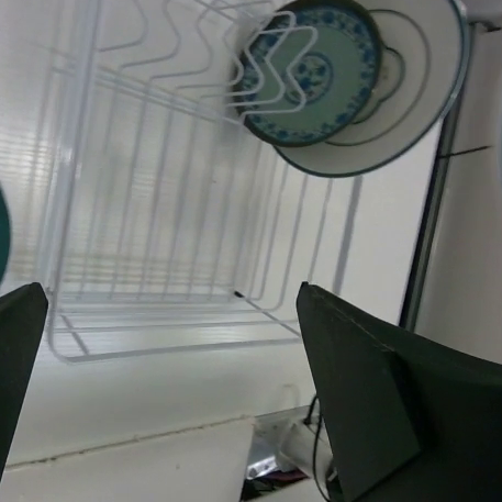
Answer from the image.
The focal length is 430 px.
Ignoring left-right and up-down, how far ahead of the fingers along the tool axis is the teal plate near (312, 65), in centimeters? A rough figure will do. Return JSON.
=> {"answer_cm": 32}
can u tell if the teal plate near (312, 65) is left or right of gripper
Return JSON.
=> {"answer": "right"}
